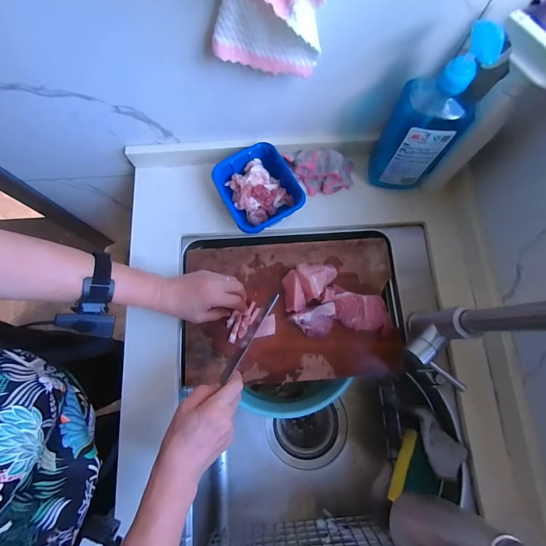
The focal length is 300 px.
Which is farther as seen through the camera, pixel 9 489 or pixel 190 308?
pixel 190 308

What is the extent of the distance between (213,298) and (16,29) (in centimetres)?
39.8

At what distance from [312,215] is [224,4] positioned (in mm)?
320

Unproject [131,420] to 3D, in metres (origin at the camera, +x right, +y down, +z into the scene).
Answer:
(-0.225, 0.234, 0.471)

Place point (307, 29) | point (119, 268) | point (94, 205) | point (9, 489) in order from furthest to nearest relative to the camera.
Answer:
1. point (94, 205)
2. point (119, 268)
3. point (307, 29)
4. point (9, 489)

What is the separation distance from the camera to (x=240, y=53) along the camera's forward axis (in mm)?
361

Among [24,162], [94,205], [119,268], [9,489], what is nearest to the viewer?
[9,489]

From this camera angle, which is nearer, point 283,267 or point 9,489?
point 9,489

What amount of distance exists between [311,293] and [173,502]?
324 mm

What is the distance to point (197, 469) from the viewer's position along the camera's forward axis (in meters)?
0.336

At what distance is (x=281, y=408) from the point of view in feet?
1.855

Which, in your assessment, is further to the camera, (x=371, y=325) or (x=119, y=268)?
(x=371, y=325)

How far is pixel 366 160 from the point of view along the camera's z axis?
0.579 m

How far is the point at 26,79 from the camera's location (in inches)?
15.75

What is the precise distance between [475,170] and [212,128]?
1.435ft

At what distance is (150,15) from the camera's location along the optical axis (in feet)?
1.110

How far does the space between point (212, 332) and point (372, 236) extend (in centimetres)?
34.0

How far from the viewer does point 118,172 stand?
0.611 meters

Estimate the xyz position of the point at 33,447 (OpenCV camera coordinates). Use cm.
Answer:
(-18.4, 13.4, 22.7)

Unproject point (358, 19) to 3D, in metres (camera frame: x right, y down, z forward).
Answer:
(0.105, -0.311, 0.362)

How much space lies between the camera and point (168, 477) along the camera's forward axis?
0.317 meters

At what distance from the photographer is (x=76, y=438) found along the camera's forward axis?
0.960ft

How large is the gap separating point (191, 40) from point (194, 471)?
510 mm
